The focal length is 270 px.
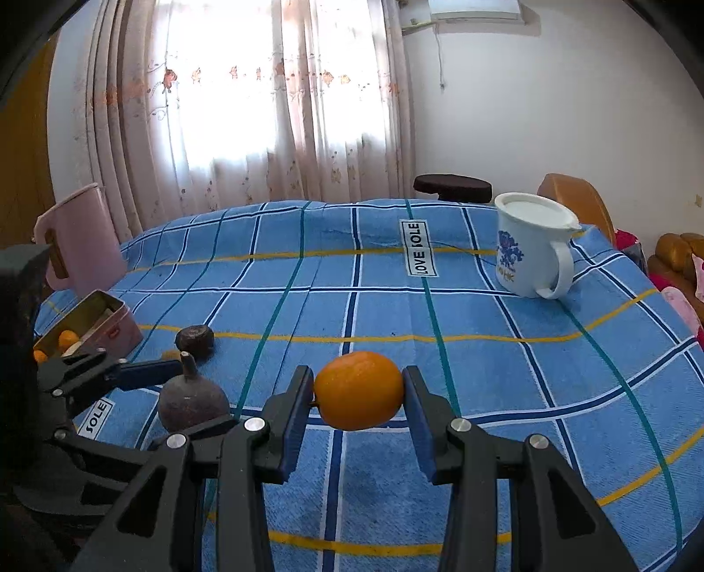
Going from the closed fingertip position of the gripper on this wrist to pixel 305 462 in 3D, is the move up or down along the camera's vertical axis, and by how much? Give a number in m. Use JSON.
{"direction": "down", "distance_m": 0.057}

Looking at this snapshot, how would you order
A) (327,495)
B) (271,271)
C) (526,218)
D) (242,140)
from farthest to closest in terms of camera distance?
1. (242,140)
2. (271,271)
3. (526,218)
4. (327,495)

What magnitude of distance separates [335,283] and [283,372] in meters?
0.132

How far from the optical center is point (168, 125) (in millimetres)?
739

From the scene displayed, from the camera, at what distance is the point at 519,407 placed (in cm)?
15.2

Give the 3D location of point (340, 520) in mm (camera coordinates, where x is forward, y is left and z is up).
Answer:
(107, 7, -113)

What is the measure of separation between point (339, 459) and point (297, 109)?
5.173ft

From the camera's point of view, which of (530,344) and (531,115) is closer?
(530,344)

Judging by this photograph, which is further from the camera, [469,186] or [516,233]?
[469,186]

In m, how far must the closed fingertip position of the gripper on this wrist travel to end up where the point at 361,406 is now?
0.027

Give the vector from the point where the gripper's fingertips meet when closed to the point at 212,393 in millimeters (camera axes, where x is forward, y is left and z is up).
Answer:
(15, 89, -20)

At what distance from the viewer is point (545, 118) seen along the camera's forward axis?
1353 millimetres

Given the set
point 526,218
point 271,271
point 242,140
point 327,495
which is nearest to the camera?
point 327,495

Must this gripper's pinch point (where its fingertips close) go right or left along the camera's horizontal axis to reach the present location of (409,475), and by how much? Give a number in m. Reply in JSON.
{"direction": "right", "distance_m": 0.029}

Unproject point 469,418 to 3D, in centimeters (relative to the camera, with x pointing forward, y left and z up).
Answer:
(15.2, -7.4, -7.4)

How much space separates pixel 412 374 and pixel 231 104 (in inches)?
55.74

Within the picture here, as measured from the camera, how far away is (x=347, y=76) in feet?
4.440

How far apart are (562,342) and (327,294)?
0.244 metres

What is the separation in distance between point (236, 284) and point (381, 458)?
0.899 ft

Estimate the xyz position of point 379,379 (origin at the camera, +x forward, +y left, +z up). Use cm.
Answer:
(10.5, -1.0, -3.1)

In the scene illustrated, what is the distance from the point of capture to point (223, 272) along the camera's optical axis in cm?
35.1

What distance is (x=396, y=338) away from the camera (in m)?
0.223

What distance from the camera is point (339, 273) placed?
0.322 metres

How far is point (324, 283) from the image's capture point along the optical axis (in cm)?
30.3

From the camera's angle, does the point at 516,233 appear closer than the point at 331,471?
No

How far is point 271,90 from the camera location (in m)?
1.032

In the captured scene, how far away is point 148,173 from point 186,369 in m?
1.119
